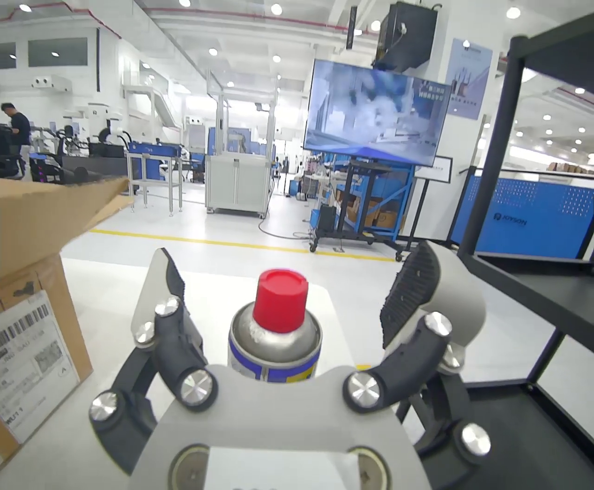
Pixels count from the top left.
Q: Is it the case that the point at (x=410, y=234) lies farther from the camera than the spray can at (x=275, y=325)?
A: yep
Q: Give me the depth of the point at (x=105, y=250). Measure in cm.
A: 190.7 cm
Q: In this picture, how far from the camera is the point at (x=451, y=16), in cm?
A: 217.5 cm
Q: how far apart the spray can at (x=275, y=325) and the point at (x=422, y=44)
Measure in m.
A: 3.648 m
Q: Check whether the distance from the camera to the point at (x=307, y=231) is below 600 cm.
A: yep
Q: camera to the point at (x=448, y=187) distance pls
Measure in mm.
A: 2847 mm
